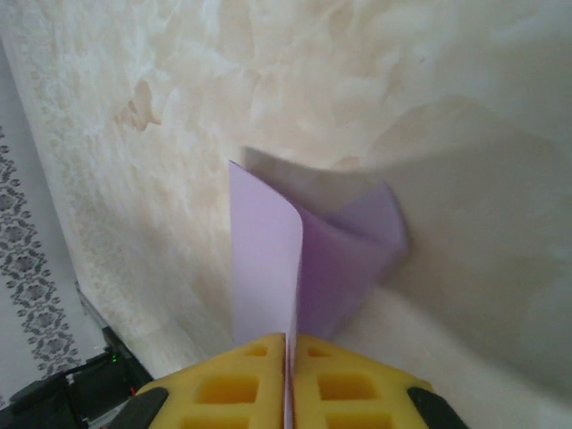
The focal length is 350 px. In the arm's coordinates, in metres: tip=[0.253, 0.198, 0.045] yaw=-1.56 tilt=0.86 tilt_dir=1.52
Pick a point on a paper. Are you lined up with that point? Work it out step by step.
Paper: at (305, 268)
Spot straight below the gripper: (368, 300)
Gap right in the picture ≈ -0.028 m
Gap up in the picture ≈ -0.001 m
Picture right, in the arm's axes = (cos(yaw), sin(yaw)) = (cos(-1.56), sin(-1.56)) = (0.011, -1.000)
Picture up, in the arm's axes = (-sin(yaw), cos(yaw)) = (1.000, 0.011)
Move = gap right × picture right + gap up × picture up = -0.028 × (0.011, -1.000) + (-0.001) × (1.000, 0.011) = (-0.001, 0.028) m
Target = tip + move = (0.253, 0.198) + (-0.001, 0.028) = (0.252, 0.226) m
Length of the move = √((-0.001)² + 0.028²) = 0.028 m
Lined up (within 0.02 m)? 0.028 ≥ 0.02, so no
